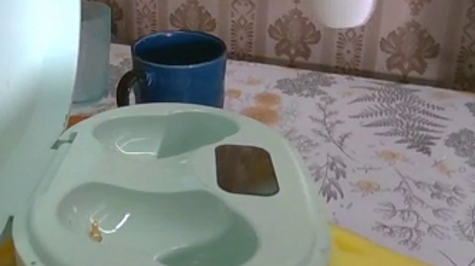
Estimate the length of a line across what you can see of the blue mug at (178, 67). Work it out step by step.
Physical span ~ 8.3 cm
Endpoints: (133, 67), (225, 69)
Span in the image = sqrt((225 - 133)**2 + (69 - 67)**2) = 92 px
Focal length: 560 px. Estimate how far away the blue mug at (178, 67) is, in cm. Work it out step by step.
Depth = focal length * physical span / span in the image = 560 * 8.3 / 92 = 50.5 cm
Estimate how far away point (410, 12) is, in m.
0.661
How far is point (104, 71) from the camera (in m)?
0.597
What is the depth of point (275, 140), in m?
0.089
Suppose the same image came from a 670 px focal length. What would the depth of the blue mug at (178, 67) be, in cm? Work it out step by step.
Depth = focal length * physical span / span in the image = 670 * 8.3 / 92 = 60.4 cm
